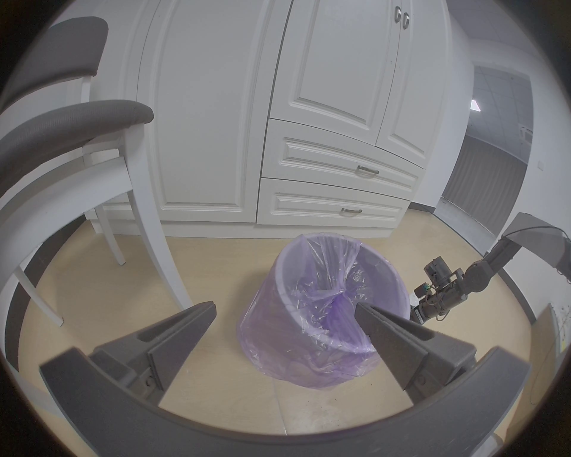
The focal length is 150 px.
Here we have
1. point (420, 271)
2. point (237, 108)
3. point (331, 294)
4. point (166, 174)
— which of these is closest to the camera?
point (331, 294)

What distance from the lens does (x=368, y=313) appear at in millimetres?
73

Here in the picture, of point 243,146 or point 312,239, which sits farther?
point 243,146

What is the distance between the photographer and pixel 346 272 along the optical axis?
0.883 feet

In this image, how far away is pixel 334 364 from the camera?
14.0cm

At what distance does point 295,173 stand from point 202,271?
44.5cm

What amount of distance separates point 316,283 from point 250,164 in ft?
1.27

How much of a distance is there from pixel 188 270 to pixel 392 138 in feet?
2.91

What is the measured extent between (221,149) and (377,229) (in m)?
0.82

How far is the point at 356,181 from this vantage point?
55.8cm

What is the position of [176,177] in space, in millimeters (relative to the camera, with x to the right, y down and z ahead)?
(-347, -167, 415)

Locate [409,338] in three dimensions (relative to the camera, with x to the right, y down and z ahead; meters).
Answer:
(0.049, 0.043, 0.042)

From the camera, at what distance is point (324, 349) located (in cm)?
14.1

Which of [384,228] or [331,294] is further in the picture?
[384,228]

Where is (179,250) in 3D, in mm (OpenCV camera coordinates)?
(-395, 77, 504)

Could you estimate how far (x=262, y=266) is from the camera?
1.716 feet

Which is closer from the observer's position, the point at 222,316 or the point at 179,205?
the point at 222,316

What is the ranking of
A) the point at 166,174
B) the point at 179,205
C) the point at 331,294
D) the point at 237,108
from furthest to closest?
1. the point at 179,205
2. the point at 166,174
3. the point at 237,108
4. the point at 331,294

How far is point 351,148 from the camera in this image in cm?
47.6

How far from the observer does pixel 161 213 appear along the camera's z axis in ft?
1.54

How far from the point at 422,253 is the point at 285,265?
1.04m

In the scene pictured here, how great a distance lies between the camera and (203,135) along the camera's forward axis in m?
0.37

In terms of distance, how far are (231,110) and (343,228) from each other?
63.8 cm
